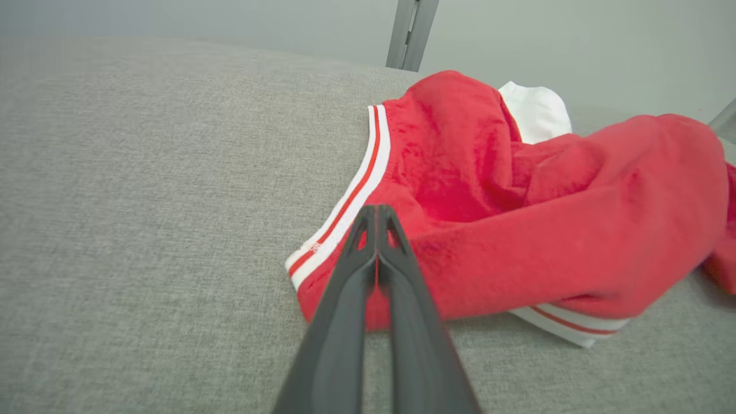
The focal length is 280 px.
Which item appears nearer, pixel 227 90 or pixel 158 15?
pixel 227 90

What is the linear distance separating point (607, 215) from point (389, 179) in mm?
106

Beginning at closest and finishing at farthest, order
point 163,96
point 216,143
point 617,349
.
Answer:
point 617,349 < point 216,143 < point 163,96

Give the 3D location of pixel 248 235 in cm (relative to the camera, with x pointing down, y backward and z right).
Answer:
(1.9, -14.0, -5.9)

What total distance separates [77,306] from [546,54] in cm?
80.5

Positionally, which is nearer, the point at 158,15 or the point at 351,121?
the point at 351,121

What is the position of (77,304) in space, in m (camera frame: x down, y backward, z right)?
(0.044, -0.108, -0.119)

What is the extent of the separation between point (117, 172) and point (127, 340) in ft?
0.32

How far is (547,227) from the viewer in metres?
0.11

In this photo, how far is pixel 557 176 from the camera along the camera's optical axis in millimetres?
130

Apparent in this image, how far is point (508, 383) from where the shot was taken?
115mm

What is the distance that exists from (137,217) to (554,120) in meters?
0.29

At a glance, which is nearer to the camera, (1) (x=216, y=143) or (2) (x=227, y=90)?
(1) (x=216, y=143)

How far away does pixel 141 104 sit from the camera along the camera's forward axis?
0.20 meters

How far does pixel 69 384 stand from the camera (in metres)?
0.09

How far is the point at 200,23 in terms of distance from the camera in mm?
520

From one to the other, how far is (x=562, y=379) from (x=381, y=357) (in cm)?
8.2

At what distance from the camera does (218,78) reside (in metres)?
0.24

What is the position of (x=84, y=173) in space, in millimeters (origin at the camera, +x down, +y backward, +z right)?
(-13, -148, -157)

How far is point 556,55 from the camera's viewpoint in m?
0.61

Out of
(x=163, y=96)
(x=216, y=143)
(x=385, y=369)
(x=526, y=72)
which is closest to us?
(x=385, y=369)

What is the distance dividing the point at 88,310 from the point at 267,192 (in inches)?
3.57

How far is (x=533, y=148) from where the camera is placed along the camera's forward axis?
172 mm
